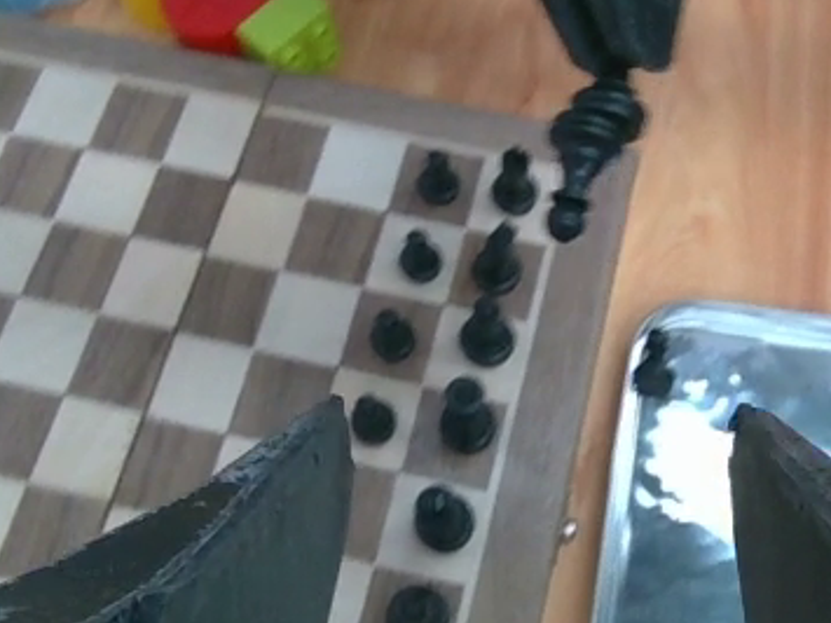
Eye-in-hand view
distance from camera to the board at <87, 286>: 35.6 centimetres
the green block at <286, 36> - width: 3.2 centimetres
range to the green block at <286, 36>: 39.2 centimetres
